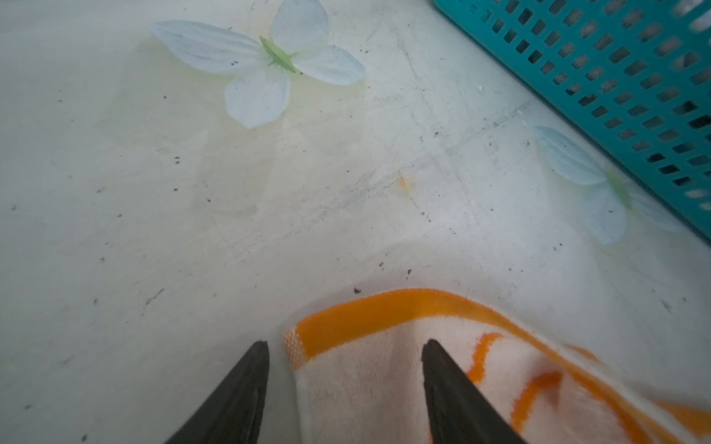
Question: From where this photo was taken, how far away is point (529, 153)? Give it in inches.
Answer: Its depth is about 6.7 in.

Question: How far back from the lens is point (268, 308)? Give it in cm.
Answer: Its depth is about 10.5 cm.

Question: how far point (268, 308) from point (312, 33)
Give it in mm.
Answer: Close to 157 mm.

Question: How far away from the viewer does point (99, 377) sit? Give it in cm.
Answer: Roughly 8.6 cm.

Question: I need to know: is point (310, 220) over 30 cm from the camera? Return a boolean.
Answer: False

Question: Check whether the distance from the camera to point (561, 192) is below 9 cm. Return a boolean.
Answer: False

